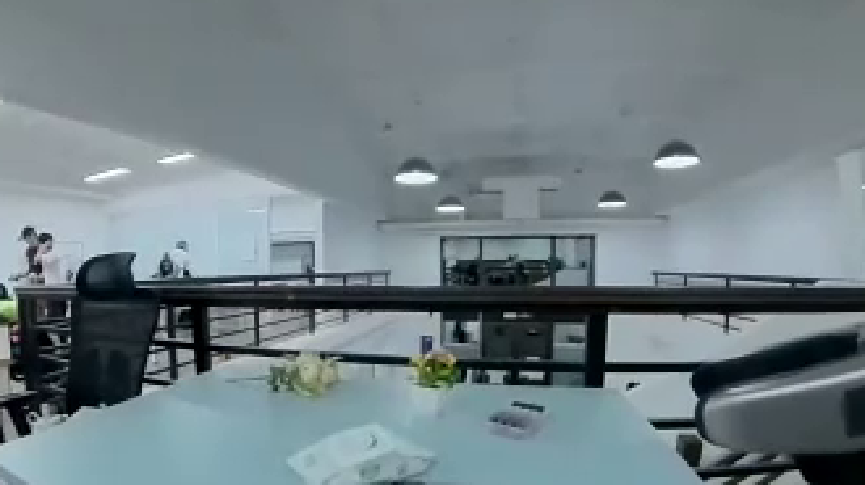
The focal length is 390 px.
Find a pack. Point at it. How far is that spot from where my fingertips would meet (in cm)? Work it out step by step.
Where the fingertips would meet: pixel (419, 464), depth ≈ 11.0 cm
Pack: pixel (360, 454), depth ≈ 56.1 cm
Forward = object depth - fingertip depth = 56.1 - 11.0 = 45.1 cm
Right of the fingertips ≈ -5.5 cm
Down from the fingertips ≈ 20.4 cm
Total distance = √(forward² + right² + down²) = √(45.1² + (-5.5)² + 20.4²) = 49.8 cm
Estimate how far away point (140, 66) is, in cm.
238.3
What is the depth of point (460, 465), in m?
0.604
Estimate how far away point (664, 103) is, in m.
4.051
